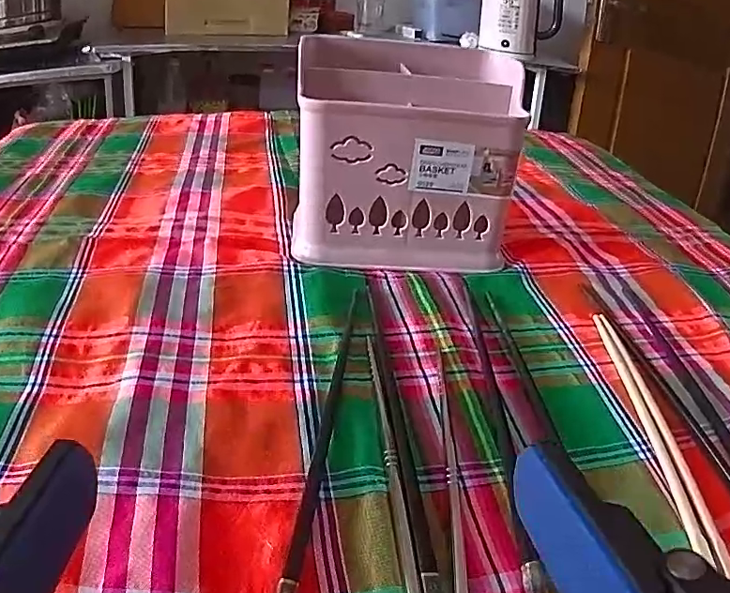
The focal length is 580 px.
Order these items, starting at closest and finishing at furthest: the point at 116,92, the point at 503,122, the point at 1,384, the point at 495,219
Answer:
1. the point at 1,384
2. the point at 503,122
3. the point at 495,219
4. the point at 116,92

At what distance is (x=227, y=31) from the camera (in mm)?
1296

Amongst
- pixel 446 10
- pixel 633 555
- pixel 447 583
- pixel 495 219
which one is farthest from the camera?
pixel 446 10

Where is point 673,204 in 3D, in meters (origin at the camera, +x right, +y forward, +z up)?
(0.339, 0.562, 0.098)

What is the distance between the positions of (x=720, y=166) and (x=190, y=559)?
2.110 metres

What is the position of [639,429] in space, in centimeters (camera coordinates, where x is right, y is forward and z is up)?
(14.2, 26.9, -6.8)

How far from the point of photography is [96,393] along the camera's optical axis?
24.9 centimetres

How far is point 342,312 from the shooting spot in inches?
12.88

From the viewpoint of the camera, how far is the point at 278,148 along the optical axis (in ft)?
1.885

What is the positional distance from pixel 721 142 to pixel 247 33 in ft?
5.174

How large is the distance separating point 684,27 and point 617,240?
4.581 feet

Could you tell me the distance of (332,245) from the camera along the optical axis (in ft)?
1.237

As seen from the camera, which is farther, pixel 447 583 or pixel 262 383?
pixel 262 383

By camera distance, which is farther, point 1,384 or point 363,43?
point 363,43

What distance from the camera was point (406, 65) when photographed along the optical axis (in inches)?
15.90

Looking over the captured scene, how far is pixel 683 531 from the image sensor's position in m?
0.211

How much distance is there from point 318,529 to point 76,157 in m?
0.475

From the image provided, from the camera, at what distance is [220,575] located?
0.596 ft

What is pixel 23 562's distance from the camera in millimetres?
72

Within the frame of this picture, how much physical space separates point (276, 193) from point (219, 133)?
0.629 ft

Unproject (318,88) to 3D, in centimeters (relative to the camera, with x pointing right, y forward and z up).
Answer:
(-2.9, 36.3, 13.7)

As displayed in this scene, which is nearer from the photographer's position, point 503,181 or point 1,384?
point 1,384
